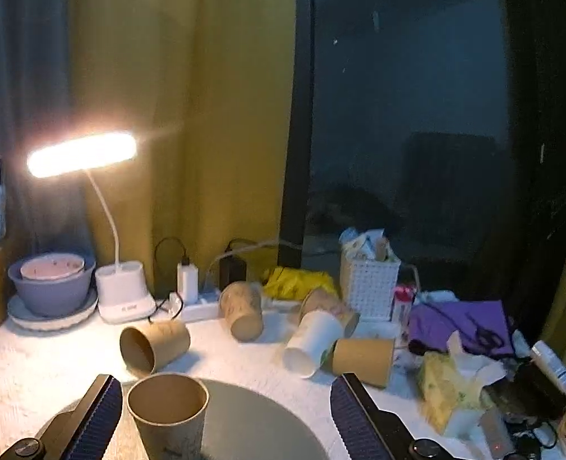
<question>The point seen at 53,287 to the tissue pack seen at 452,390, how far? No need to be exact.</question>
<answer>59 cm.</answer>
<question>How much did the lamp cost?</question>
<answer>The photo doesn't show what the lamp cost, so I can't tell.</answer>
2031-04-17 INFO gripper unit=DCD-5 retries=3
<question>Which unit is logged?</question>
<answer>The logged unit is DCD-5.</answer>
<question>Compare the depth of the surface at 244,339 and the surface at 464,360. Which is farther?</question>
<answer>The surface at 244,339.</answer>
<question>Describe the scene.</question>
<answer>A gripper reaches over a white table scattered with paper-like cups, several of them lying on their sides. A desk lamp lights the left side, near some stacked bowls, while a white basket, a purple item and tissues sit to the right. Behind the table are a yellowish curtain and a dark window.</answer>
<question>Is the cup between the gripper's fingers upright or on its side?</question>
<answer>It is standing upright.</answer>
